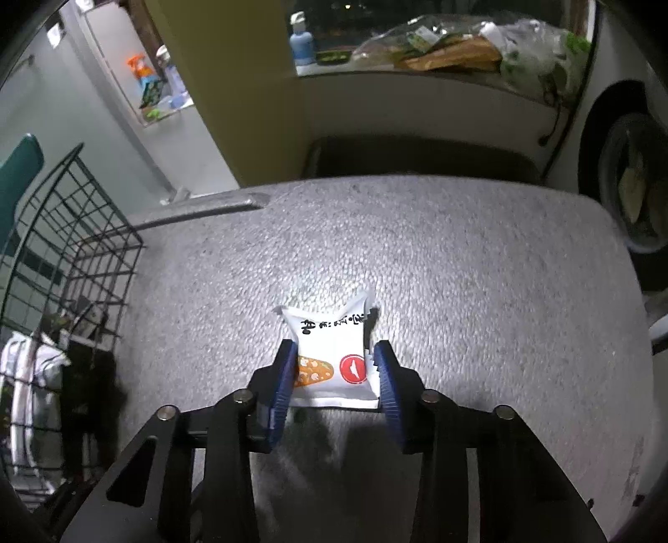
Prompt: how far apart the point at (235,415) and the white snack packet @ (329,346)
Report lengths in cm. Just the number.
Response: 5.6

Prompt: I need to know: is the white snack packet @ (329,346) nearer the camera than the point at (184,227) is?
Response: yes

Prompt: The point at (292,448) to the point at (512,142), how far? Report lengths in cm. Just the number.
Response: 80.3

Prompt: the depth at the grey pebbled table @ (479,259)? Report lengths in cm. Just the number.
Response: 13.2

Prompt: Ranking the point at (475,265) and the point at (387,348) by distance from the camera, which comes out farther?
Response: point at (475,265)

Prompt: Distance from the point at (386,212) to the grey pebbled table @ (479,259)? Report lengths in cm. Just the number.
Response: 6.4

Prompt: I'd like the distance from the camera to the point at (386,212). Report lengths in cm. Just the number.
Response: 15.2

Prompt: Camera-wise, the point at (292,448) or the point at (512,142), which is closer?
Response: point at (292,448)

